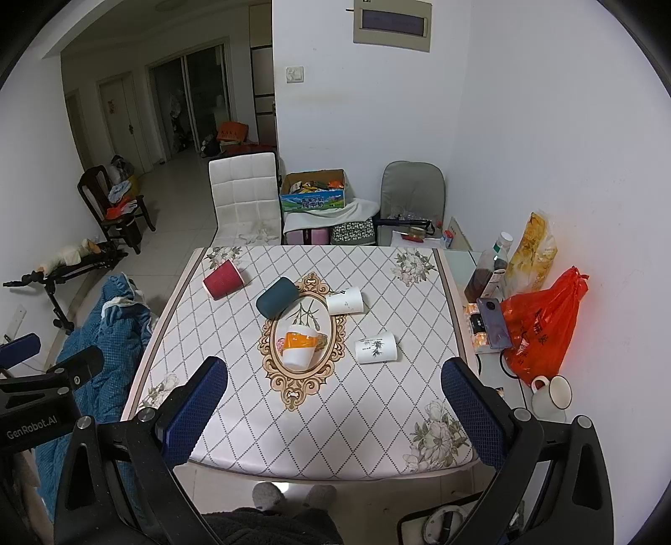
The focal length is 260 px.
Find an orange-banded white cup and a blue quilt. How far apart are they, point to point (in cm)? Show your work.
Orange-banded white cup: at (301, 339), depth ≈ 54.4 cm
Blue quilt: at (117, 324), depth ≈ 81.7 cm
Offset in the image plane ≈ 86.5 cm
Depth offset = 81.7 - 54.4 = 27.3 cm
Total distance = sqrt(offset in the image plane^2 + depth offset^2) = sqrt(86.5^2 + 27.3^2) = 90.7 cm
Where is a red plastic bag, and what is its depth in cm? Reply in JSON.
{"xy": [539, 318], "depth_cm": 46.8}
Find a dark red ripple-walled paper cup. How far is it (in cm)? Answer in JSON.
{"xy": [224, 278], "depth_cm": 67.6}
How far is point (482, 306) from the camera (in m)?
0.607
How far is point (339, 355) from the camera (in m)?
0.594
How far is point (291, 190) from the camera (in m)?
1.387
